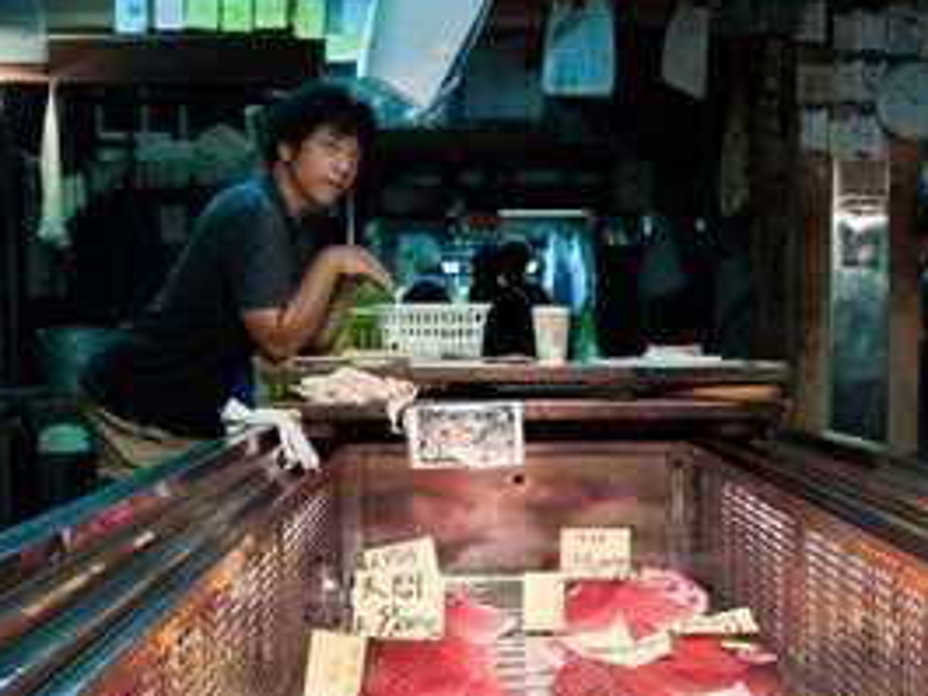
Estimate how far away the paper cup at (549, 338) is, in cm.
434.4
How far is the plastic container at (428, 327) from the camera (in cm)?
446.5
